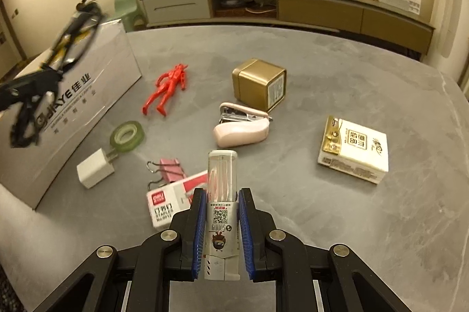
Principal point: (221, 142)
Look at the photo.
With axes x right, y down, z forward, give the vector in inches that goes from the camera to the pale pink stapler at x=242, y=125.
(0.9, -0.6, 8.5)
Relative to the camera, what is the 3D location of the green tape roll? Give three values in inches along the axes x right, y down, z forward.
(-4.8, -0.2, 10.5)
